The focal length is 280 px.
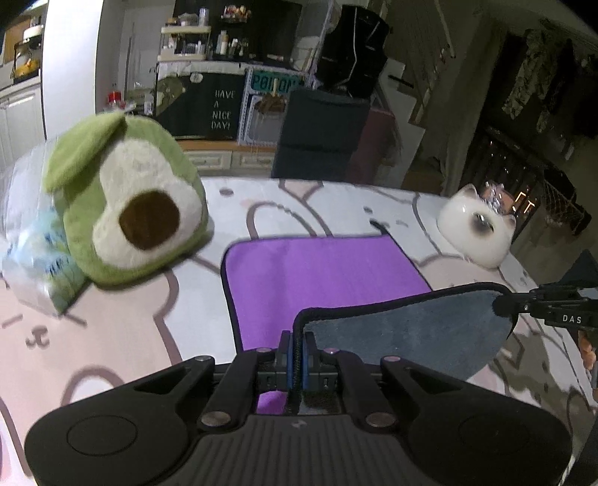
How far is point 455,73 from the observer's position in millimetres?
2002

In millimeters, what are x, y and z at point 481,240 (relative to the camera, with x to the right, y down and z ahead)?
(357, -62, 454)

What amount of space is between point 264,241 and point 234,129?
1771 mm

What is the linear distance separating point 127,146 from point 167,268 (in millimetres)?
150

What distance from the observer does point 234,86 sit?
1535 millimetres

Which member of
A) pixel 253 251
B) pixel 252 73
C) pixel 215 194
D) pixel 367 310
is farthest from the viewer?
pixel 252 73

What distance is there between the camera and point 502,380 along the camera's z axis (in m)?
0.30

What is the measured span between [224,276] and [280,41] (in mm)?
2210

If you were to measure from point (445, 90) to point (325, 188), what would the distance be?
2.78 meters

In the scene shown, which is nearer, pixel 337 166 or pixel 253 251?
pixel 253 251

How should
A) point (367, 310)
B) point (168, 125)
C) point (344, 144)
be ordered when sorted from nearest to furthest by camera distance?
point (367, 310) < point (344, 144) < point (168, 125)

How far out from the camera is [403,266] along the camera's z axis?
0.41m

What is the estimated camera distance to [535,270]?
5.914ft

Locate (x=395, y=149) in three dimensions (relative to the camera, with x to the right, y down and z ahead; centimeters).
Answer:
(86.1, -108.8, 219.1)

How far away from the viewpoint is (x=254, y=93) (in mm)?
1569

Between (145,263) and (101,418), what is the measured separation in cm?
24.9

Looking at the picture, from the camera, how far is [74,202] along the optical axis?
0.670ft

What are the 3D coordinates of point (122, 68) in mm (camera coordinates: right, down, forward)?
(-1312, -1531, 1353)

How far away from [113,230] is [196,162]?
183.0 centimetres

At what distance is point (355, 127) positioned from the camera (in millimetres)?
1102

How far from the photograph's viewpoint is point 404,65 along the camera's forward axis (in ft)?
5.16

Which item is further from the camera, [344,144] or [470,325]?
[344,144]

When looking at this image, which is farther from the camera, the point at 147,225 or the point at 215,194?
the point at 215,194
